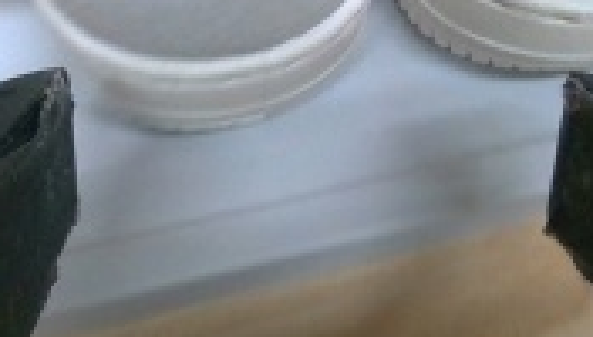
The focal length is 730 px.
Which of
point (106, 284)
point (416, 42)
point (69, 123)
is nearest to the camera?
point (69, 123)

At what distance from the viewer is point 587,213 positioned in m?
0.093

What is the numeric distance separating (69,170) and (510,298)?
78 mm

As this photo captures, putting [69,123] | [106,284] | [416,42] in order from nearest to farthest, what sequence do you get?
[69,123]
[106,284]
[416,42]

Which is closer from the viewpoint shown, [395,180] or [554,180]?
[554,180]

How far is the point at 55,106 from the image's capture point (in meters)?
0.087

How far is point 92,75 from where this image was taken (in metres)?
0.122

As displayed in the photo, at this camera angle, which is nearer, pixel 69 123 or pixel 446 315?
pixel 69 123

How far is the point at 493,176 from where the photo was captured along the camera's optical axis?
0.424 ft

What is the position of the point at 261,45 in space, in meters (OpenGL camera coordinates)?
(-0.006, 0.019, -0.113)

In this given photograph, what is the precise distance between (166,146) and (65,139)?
39 millimetres

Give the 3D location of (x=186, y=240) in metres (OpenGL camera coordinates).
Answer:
(-0.018, -0.012, -0.121)

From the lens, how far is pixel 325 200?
0.126 m

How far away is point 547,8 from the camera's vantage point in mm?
117

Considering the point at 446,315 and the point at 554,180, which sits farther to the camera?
the point at 446,315

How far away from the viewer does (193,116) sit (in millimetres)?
124

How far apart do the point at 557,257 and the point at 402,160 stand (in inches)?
1.26

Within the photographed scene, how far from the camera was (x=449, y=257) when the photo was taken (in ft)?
0.433

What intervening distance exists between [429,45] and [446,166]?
0.082 feet

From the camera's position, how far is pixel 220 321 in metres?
0.124

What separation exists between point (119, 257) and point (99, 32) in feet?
0.121

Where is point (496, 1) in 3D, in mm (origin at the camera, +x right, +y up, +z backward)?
(32, 27, -119)

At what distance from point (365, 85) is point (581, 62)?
0.038 meters
